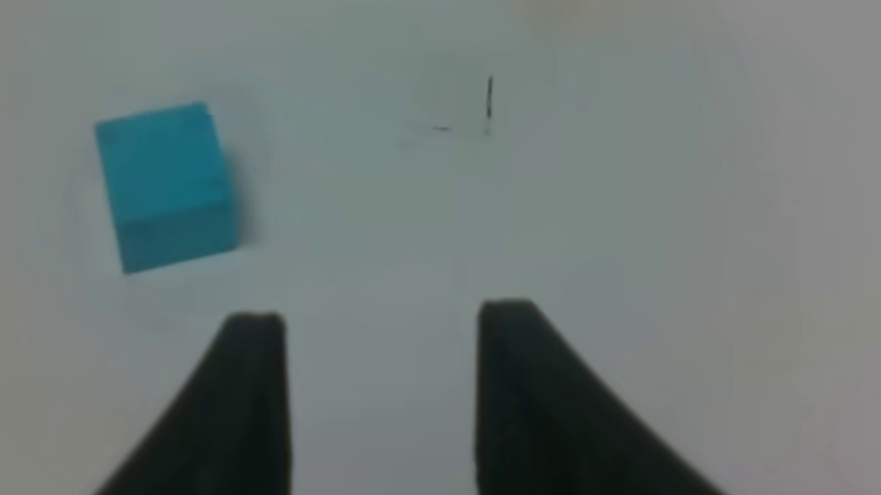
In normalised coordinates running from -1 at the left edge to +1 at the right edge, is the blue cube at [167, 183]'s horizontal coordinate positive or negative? Negative.
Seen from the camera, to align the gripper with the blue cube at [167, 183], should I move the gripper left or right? Left.
